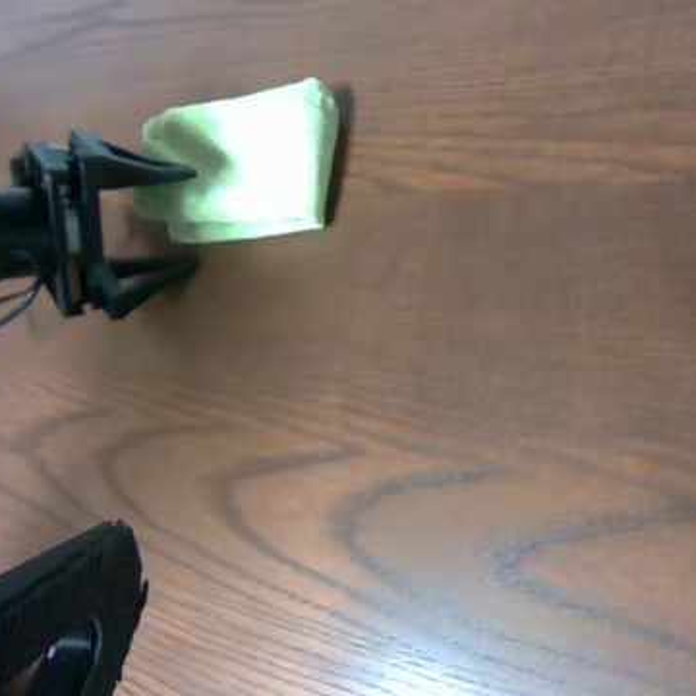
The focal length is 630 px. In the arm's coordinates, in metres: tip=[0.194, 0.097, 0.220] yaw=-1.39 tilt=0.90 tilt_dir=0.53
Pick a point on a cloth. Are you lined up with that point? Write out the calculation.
Cloth: at (256, 142)
Where the gripper would land if it went straight down: (633, 601)
Offset right in the picture ≈ -0.227 m
Offset up in the picture ≈ 0.308 m
Picture right, in the arm's axes = (cos(yaw), sin(yaw)) = (cos(-1.39), sin(-1.39)) = (0.180, -0.984)
Picture up, in the arm's axes = (-sin(yaw), cos(yaw)) = (0.984, 0.180)
Move = offset right × picture right + offset up × picture up = -0.227 × (0.180, -0.984) + 0.308 × (0.984, 0.180) = (0.262, 0.279) m
Goal = tip + move = (0.194, 0.097) + (0.262, 0.279) = (0.456, 0.376) m
Length of the move = √(0.262² + 0.279²) = 0.383 m
Lined up (within 0.02 m)? 0.383 ≥ 0.02, so no
